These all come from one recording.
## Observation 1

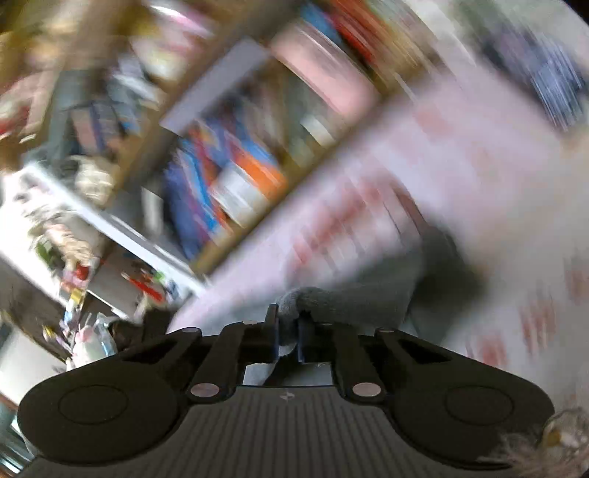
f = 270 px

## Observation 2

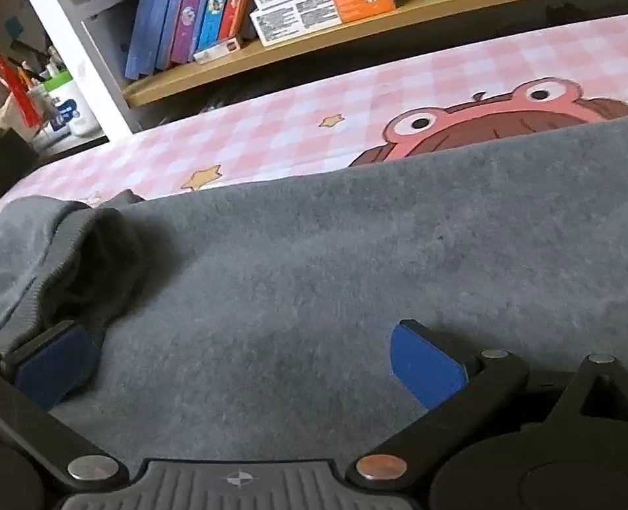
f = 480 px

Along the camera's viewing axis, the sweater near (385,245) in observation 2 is 19.9 centimetres out.
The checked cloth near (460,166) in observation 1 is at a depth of 21.6 centimetres.
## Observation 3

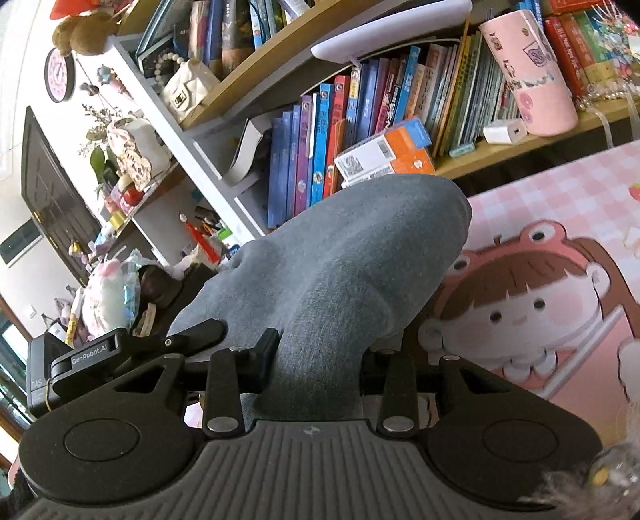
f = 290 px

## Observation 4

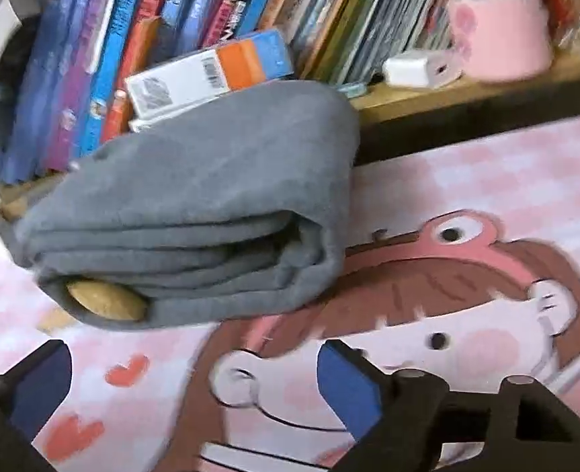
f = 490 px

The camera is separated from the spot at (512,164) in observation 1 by 16.2 centimetres.
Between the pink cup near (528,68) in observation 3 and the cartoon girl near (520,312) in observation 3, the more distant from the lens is the pink cup.
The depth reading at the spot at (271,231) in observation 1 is 51.2 centimetres.
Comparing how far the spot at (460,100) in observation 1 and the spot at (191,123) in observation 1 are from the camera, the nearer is the spot at (460,100) in observation 1.
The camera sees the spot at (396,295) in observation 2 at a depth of 18.0 centimetres.
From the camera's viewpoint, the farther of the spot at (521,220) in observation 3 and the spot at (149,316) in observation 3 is the spot at (149,316) in observation 3.
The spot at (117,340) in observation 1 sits 65.1 centimetres from the camera.
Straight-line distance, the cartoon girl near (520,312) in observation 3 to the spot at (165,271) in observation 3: 70.4 centimetres.
